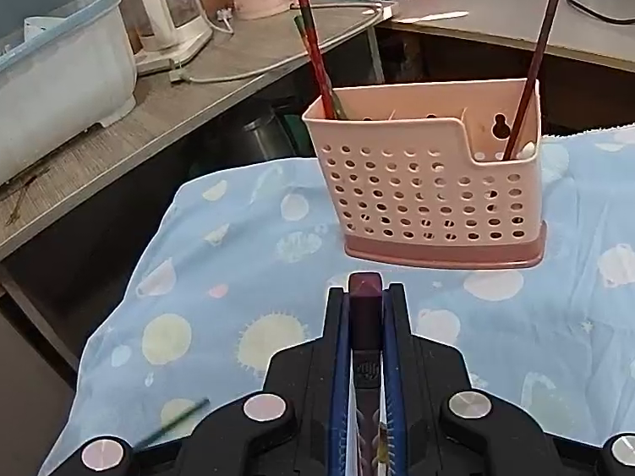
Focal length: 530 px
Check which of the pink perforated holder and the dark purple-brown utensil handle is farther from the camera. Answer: The pink perforated holder.
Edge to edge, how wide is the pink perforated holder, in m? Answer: Around 0.179 meters.
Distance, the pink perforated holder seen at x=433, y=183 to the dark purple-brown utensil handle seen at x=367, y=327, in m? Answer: Around 0.302 meters.
